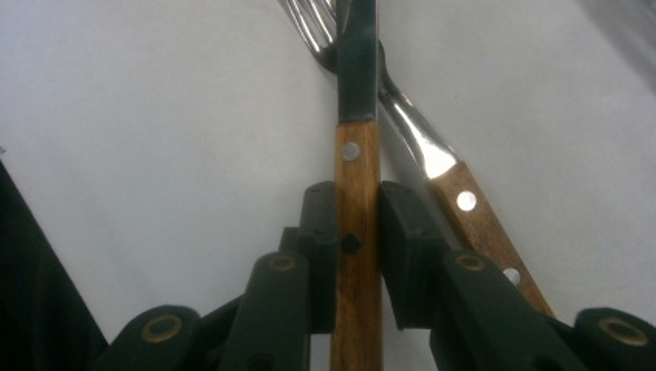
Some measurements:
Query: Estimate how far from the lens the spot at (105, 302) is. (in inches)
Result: Roughly 4.7 in.
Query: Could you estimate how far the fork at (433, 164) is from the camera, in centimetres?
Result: It's 10.5 cm away.
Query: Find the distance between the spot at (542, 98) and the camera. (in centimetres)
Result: Close to 12.7 cm.
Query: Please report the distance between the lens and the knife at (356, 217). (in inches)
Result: Roughly 3.3 in.
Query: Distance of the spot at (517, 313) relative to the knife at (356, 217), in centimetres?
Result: approx 4.1 cm
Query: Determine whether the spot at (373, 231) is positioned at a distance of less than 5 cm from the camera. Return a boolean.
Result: false
